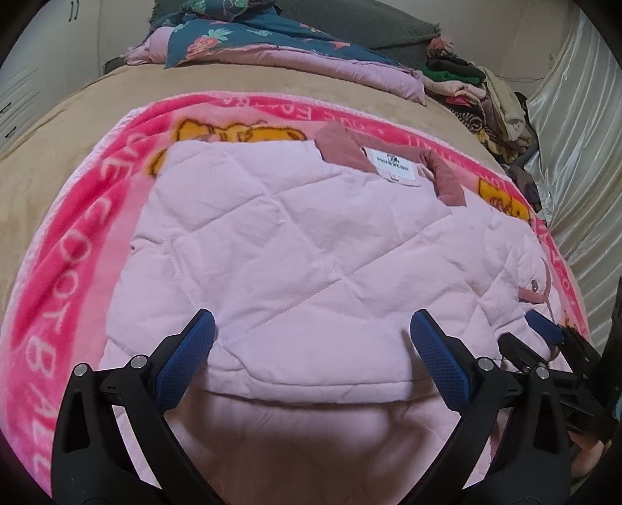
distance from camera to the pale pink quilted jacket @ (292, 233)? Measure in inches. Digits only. 5.4
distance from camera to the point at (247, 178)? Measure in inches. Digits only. 6.2
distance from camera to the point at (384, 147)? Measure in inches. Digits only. 13.3
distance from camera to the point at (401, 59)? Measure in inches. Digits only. 50.2
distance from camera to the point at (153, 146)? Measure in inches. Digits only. 10.0
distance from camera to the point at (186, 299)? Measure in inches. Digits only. 4.2
